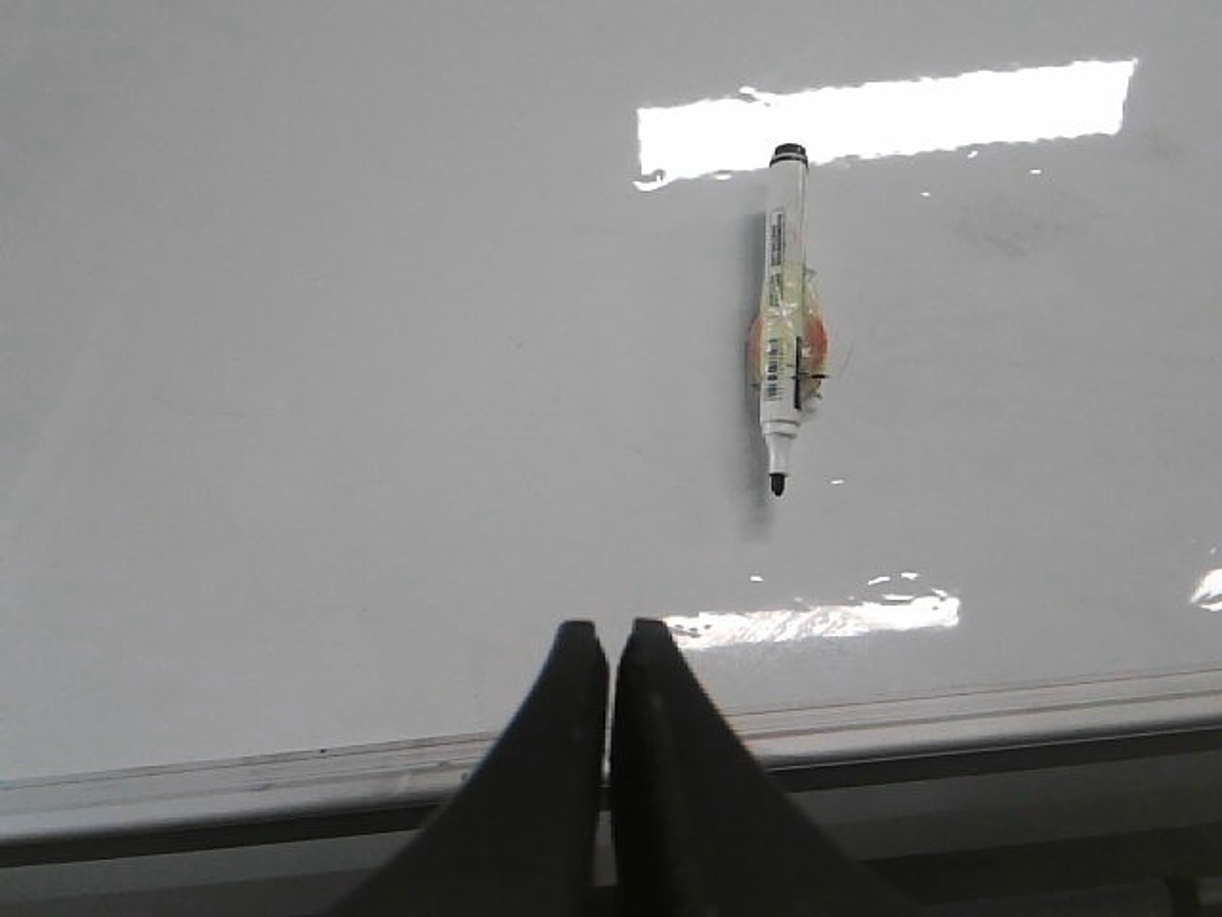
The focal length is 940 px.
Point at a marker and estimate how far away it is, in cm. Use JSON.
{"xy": [783, 300], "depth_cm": 34.7}
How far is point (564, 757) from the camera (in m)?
0.081
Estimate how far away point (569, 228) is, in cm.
38.3
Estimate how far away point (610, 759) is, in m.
0.110
